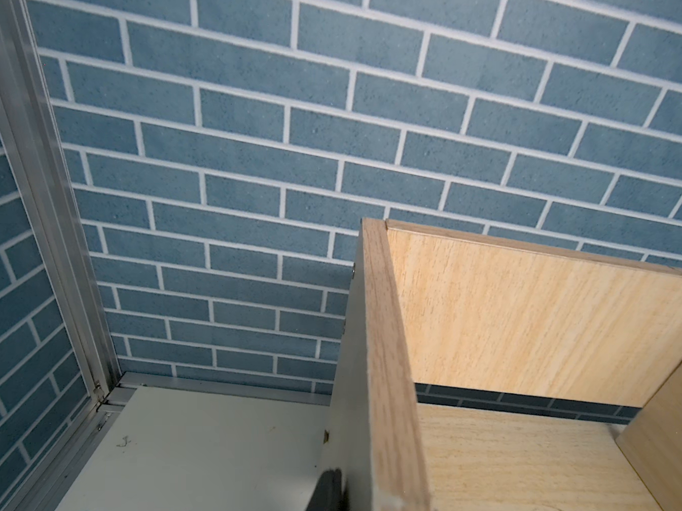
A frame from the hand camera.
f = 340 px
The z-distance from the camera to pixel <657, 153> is 35.0 cm.
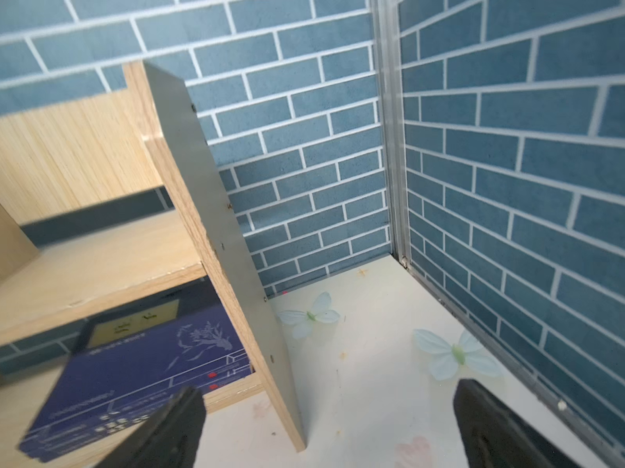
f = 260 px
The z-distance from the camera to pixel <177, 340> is 26.6 cm.
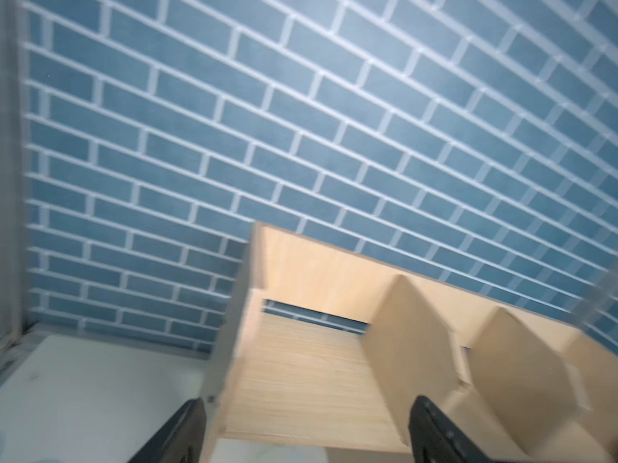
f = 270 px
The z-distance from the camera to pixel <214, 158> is 44.2 cm.
